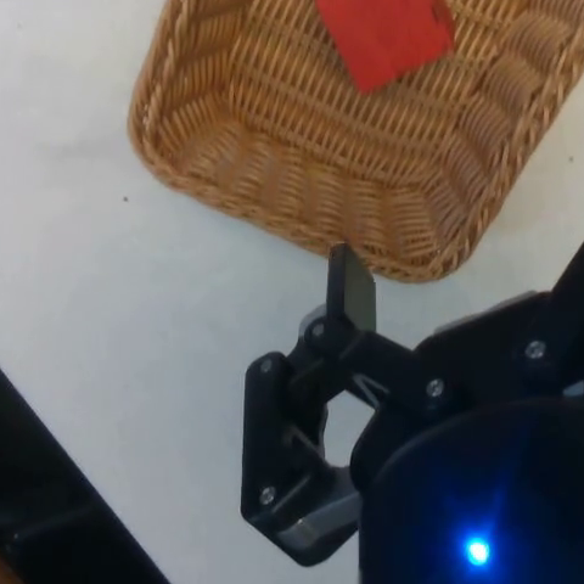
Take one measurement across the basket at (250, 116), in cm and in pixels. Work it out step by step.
Actual size ~ 20.6 cm
Opposite edges: (132, 140), (538, 140)
Apparent size = 538 - 132 = 406 px
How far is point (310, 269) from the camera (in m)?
0.49
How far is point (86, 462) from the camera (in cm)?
61.2
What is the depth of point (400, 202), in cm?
44.0
